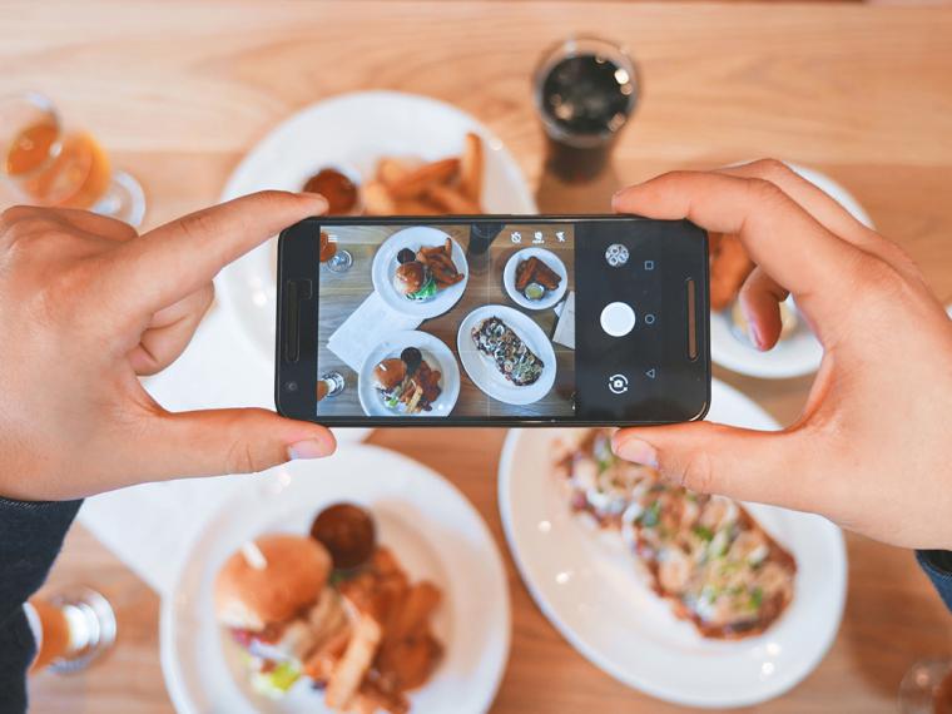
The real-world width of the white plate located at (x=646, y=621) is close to 10.3 in.
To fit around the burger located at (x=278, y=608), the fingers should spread 3.9 in.
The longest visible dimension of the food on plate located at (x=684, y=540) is 8.5 in.
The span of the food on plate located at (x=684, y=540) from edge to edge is 3.4 in.
